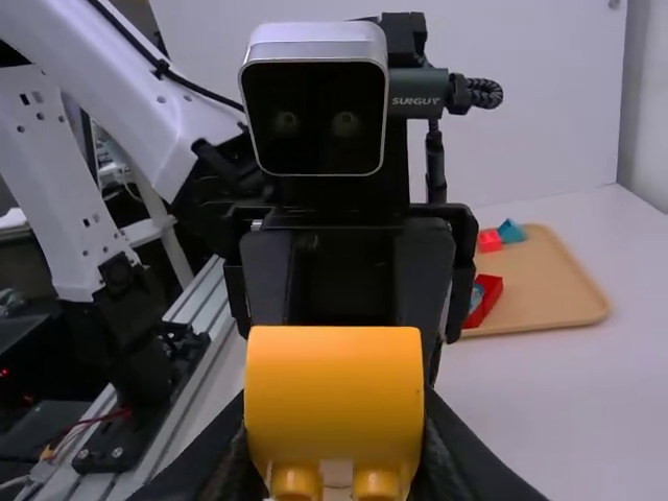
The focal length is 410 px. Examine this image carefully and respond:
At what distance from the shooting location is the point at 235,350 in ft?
1.92

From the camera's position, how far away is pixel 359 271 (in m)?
0.15

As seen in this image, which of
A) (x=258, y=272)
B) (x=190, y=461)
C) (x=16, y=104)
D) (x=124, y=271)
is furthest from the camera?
(x=124, y=271)

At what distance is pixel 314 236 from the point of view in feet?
0.49

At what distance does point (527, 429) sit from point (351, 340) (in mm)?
371

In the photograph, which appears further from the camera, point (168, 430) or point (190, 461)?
point (168, 430)

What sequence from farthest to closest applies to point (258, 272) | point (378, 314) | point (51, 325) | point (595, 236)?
point (51, 325), point (595, 236), point (378, 314), point (258, 272)

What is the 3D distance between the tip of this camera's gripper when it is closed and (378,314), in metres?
0.06

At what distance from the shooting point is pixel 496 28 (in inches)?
26.53

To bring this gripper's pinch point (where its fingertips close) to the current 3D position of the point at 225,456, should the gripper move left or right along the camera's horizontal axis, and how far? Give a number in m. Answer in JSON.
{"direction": "left", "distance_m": 0.018}

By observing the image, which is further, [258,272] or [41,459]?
[41,459]

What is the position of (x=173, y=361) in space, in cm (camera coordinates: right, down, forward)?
(-20.3, 13.3, 51.1)

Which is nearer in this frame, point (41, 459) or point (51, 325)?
point (41, 459)

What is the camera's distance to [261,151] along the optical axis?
5.35 inches

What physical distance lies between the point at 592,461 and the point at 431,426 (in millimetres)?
352

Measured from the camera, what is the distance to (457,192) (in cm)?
80.9

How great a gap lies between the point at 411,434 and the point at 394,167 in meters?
0.10

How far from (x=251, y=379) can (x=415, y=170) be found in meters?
0.72

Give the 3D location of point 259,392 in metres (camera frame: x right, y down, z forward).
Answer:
(-0.013, 0.024, 0.072)

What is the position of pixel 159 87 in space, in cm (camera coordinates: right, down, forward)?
(-10.8, -10.3, 24.9)

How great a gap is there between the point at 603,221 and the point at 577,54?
28.5cm

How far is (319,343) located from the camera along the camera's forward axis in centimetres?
7.4

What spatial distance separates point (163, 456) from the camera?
1.407 feet

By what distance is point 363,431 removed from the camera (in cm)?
7.2

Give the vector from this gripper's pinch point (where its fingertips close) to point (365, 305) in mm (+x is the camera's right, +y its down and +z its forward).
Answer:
(11, -16, 61)

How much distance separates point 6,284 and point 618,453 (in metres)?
1.62

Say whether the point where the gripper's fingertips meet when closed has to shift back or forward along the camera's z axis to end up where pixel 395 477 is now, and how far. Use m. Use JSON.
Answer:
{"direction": "back", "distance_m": 0.021}
